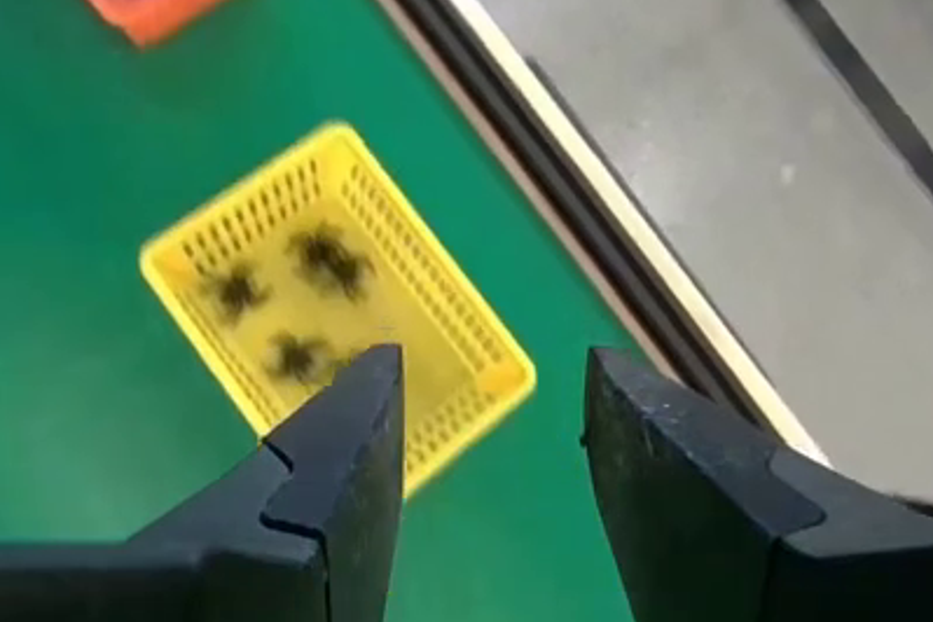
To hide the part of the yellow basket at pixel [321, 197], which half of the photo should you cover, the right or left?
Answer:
left
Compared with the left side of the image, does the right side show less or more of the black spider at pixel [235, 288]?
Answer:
less
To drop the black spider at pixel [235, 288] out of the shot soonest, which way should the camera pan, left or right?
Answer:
right
